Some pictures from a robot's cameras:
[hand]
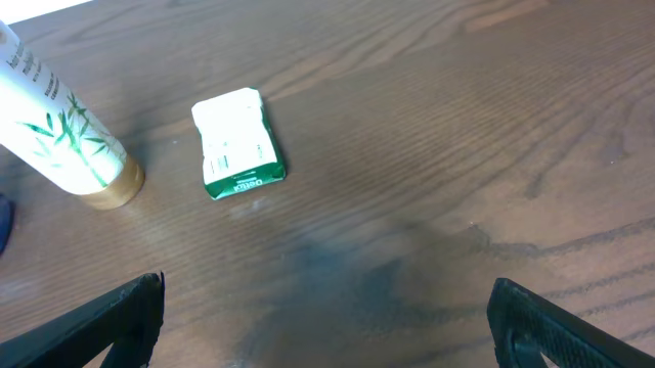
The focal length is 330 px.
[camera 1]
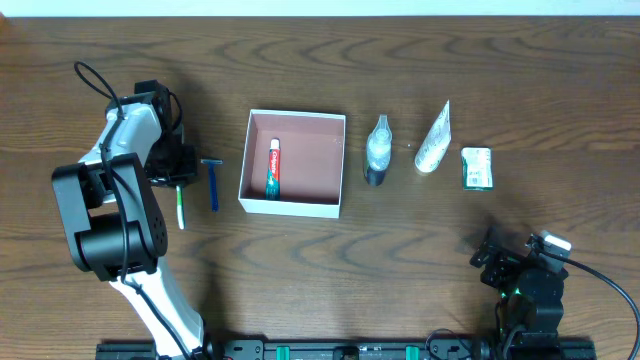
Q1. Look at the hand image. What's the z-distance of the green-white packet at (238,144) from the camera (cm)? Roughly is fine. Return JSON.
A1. {"result_cm": 24}

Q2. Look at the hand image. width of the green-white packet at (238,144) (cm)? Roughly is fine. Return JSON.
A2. {"result_cm": 5}

